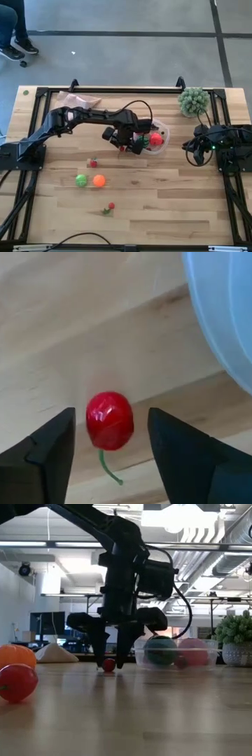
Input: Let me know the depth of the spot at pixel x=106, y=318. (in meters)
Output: 0.090 meters or so.
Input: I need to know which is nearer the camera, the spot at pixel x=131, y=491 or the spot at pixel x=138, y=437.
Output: Should be the spot at pixel x=138, y=437.
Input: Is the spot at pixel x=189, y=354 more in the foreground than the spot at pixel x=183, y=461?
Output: no
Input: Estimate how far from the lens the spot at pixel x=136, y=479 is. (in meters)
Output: It's 0.144 meters away.
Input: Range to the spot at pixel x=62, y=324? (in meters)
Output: Estimated at 0.089 meters.
